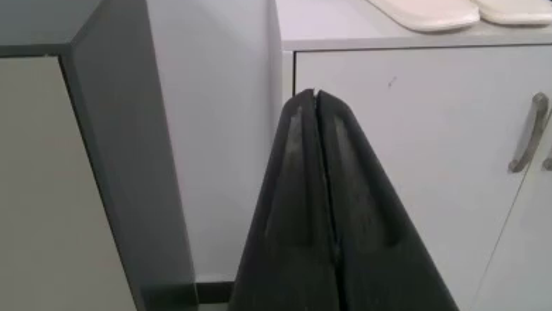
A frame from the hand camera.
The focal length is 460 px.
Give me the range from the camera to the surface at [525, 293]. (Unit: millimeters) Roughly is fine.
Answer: 712 mm
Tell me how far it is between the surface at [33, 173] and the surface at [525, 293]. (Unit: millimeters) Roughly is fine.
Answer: 712 mm
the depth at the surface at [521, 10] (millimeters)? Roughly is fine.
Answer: 425 mm
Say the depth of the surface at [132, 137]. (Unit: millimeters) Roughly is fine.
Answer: 600 mm
